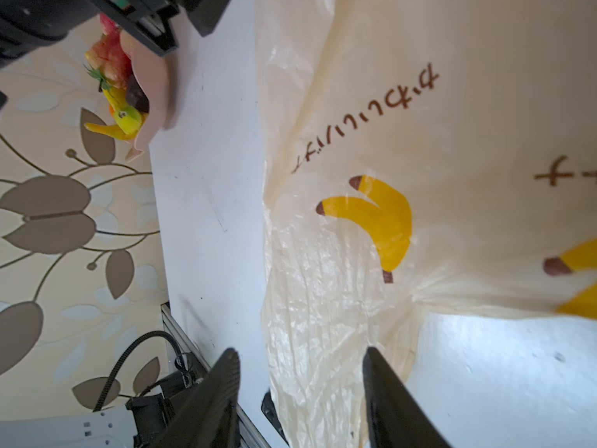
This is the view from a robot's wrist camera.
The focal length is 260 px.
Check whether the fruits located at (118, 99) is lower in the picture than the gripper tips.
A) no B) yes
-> A
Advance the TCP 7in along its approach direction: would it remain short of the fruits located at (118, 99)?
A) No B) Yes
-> B
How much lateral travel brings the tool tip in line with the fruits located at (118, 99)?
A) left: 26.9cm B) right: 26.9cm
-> A
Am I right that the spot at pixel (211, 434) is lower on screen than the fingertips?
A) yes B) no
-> A
